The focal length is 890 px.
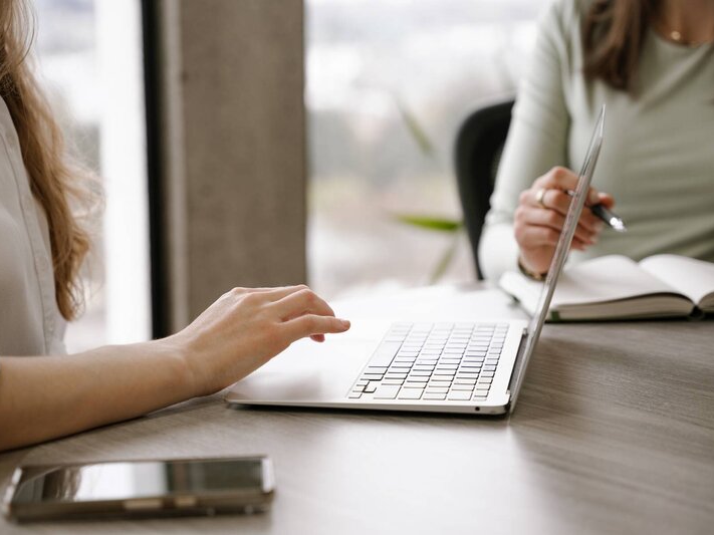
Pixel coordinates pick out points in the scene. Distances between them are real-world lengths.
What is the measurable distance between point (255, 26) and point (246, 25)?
3 centimetres

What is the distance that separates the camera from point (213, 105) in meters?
2.38

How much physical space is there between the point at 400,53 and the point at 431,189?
0.49 metres

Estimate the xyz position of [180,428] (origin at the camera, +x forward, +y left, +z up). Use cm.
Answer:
(73, 15, -13)

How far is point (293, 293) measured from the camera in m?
0.89

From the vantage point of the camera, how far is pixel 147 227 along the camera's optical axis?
239 cm

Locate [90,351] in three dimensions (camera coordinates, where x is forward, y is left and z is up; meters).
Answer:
(0.75, 0.22, -0.07)

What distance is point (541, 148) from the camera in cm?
166

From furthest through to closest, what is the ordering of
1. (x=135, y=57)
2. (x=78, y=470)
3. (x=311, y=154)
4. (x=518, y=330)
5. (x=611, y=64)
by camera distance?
(x=311, y=154) > (x=135, y=57) > (x=611, y=64) > (x=518, y=330) > (x=78, y=470)

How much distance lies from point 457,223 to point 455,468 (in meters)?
2.06

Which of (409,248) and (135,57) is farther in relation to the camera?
(409,248)

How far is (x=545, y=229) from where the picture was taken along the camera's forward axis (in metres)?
1.30

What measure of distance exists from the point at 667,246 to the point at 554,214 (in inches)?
18.6

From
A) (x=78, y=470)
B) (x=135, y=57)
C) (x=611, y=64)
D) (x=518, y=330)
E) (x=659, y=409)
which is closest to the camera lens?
(x=78, y=470)

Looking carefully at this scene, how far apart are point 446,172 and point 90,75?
53.6 inches

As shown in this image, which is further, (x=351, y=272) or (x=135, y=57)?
(x=351, y=272)

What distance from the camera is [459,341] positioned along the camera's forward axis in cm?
98

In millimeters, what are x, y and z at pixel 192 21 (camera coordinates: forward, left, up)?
(2301, 426, 637)

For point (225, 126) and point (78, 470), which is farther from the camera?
point (225, 126)

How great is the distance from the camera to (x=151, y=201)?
239 centimetres

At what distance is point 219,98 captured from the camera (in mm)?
2393

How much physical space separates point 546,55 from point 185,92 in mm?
997

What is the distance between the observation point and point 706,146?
163cm
